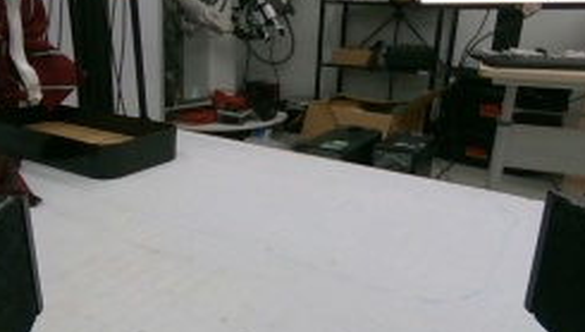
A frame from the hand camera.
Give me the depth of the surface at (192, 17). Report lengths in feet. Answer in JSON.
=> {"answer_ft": 9.4}
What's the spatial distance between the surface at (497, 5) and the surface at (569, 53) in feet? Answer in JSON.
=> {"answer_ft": 0.8}
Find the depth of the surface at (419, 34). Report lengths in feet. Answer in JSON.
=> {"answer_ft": 10.5}
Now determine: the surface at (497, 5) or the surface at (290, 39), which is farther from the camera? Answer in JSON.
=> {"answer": "surface at (290, 39)"}
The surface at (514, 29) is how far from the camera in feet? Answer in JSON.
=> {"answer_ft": 5.7}
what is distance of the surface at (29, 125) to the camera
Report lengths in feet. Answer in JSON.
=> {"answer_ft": 1.8}
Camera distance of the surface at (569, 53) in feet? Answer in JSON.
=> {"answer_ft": 5.3}
